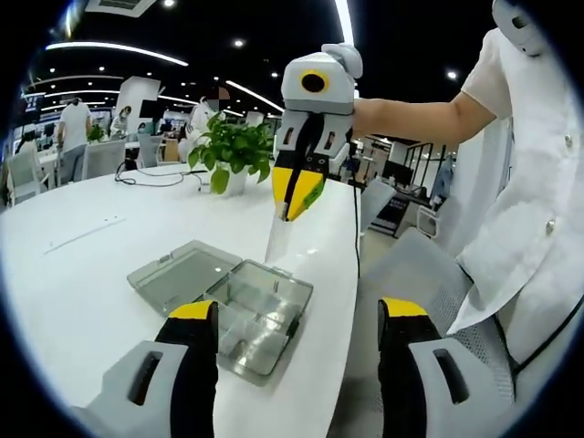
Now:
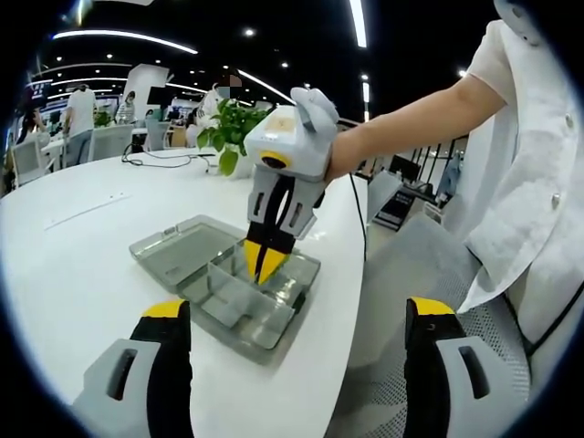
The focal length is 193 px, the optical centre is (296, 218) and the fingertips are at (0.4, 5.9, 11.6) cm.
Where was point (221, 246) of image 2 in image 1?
[215, 274]
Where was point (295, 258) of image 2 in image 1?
[288, 282]
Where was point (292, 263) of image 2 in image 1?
[285, 287]
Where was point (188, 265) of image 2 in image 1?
[185, 294]
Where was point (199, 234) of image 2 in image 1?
[193, 260]
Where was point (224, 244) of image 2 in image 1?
[219, 271]
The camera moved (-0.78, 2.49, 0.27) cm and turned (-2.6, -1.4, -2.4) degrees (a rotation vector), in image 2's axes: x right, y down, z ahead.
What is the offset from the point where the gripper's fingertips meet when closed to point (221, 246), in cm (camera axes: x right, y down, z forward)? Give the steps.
Same point in image 1: (215, 274)
Lens distortion: too large to triangulate
Depth by eye ~ 27.5 cm
Right of the camera ~ -11.4 cm
Down from the camera ~ 4.4 cm
Offset = (right, down, depth) - fingertips = (-11.4, 4.4, 27.5) - (0.4, 5.9, 11.6) = (-11.8, -1.5, 15.9) cm
Would closing now pinch that exact spot? no
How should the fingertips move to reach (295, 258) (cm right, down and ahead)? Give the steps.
Same point in image 1: (288, 282)
Lens distortion: too large to triangulate
Depth by eye ~ 27.6 cm
Right of the camera ~ -0.2 cm
Down from the camera ~ 5.9 cm
Offset = (right, down, depth) - fingertips = (-0.2, 5.9, 27.6) - (0.4, 5.9, 11.6) = (-0.6, 0.0, 16.0) cm
Would closing now pinch that exact spot? no
